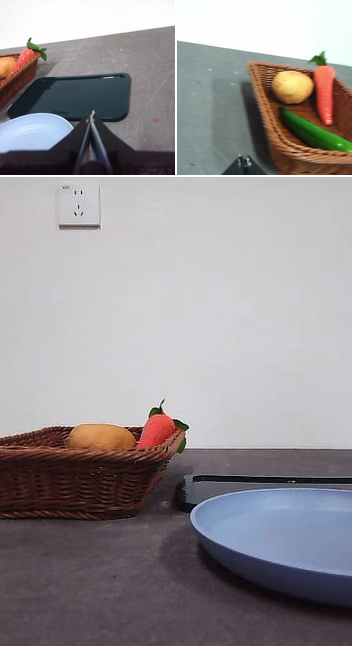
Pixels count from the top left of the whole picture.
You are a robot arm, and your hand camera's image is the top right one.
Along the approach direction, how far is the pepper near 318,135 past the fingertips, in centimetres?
The pepper near 318,135: 20.5 cm.
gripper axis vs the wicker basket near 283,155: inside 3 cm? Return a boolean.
False
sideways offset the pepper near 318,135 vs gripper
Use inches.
Estimate: 4.1 in right.
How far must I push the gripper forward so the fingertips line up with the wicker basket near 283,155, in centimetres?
13.2 cm or so.
